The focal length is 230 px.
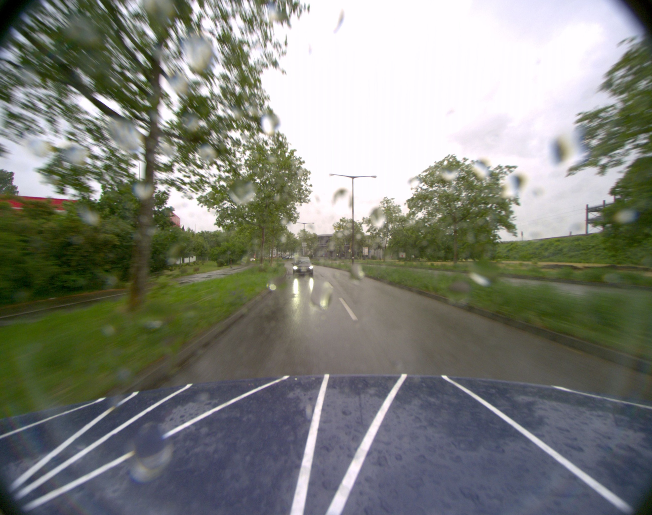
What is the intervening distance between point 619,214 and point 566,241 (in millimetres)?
31138

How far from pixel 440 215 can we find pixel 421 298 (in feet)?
62.8

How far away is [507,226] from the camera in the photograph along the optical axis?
769 inches

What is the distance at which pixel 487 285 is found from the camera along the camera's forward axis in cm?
665

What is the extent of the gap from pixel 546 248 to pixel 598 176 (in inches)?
1961

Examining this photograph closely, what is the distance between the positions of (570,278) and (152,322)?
16528mm

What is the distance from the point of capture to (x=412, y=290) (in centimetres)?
951

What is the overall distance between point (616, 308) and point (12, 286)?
15862mm

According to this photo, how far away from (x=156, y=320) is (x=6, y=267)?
24.9 feet

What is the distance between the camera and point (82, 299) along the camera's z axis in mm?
9489

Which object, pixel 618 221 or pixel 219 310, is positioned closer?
pixel 219 310

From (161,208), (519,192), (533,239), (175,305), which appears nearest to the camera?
(175,305)

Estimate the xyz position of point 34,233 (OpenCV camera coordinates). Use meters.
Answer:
(-11.25, -1.00, 8.78)

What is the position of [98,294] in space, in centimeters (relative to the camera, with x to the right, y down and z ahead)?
(-1056, 159, 1059)

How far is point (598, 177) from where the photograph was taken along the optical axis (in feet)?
36.7

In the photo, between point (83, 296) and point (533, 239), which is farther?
point (533, 239)

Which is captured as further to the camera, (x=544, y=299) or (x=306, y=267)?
(x=306, y=267)

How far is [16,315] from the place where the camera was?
681 centimetres

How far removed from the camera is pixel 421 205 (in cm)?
2233

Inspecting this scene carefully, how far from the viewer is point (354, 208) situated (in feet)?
80.2

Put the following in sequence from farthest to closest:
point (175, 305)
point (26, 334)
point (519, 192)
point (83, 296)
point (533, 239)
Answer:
point (533, 239) → point (519, 192) → point (83, 296) → point (175, 305) → point (26, 334)

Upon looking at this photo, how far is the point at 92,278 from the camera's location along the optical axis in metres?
10.3

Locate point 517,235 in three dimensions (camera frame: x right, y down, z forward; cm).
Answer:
(1591, -203, 1914)
